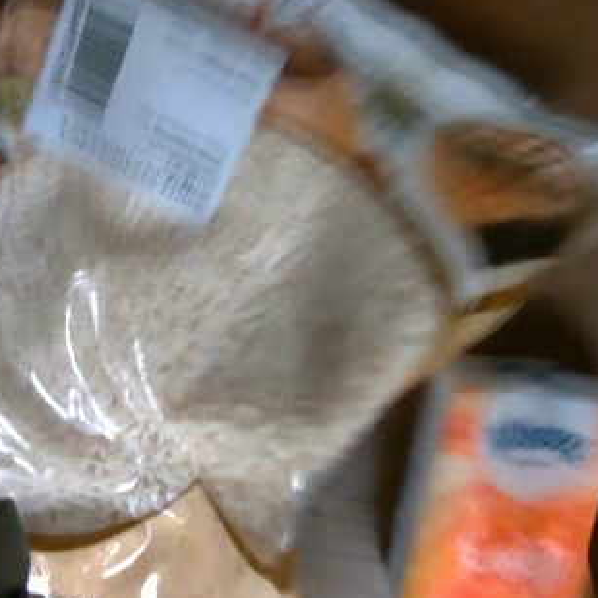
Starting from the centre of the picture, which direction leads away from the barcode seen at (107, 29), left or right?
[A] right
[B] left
[A]
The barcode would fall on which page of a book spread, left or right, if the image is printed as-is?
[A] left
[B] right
[A]
